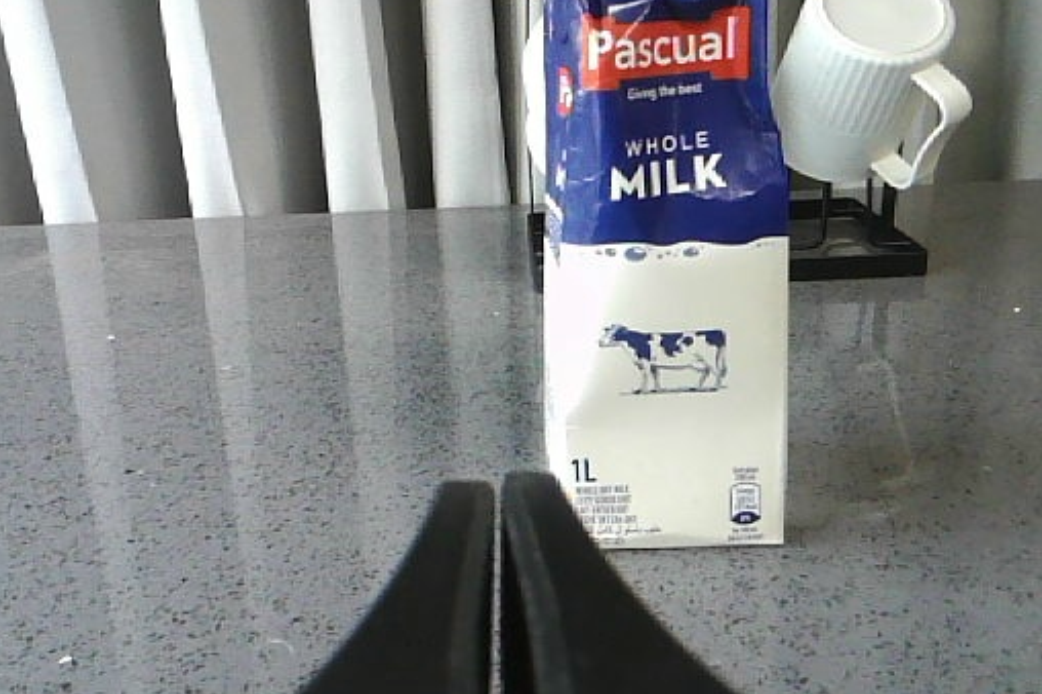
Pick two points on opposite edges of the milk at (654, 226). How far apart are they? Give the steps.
Real size ≈ 7.1 cm
Edge pixels: (547, 231), (786, 222)
Apparent size = √((786 − 547)² + (231 − 222)²) = 239 px
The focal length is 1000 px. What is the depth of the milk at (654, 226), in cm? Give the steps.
Distance from the camera = focal length × real size ÷ apparent size = 1000 × 7.1 ÷ 239 = 29.7 cm
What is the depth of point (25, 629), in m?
0.312
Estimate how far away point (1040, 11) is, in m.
0.752
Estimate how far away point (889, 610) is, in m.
0.302
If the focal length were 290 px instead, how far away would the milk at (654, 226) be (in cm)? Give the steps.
Distance from the camera = focal length × real size ÷ apparent size = 290 × 7.1 ÷ 239 = 8.6 cm
